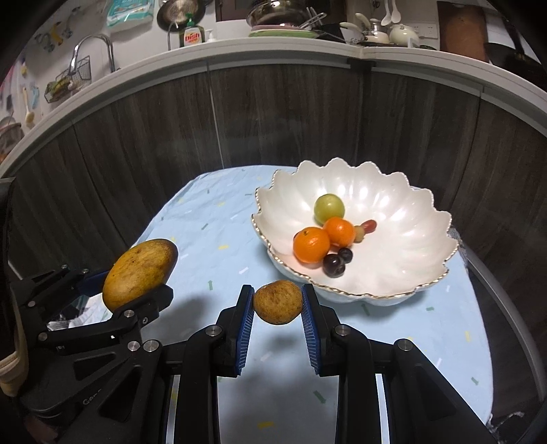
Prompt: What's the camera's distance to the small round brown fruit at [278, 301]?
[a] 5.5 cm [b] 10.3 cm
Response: [b] 10.3 cm

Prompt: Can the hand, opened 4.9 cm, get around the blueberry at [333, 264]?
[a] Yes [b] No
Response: [a] Yes

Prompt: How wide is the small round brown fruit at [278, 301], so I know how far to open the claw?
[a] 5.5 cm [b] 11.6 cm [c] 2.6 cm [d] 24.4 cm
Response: [c] 2.6 cm

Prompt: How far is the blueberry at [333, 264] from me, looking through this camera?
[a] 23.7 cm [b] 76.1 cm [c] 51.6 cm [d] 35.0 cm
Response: [a] 23.7 cm

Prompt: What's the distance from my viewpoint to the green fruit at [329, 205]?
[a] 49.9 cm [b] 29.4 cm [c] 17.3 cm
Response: [b] 29.4 cm

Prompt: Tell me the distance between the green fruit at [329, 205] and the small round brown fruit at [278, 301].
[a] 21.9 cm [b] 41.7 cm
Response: [a] 21.9 cm

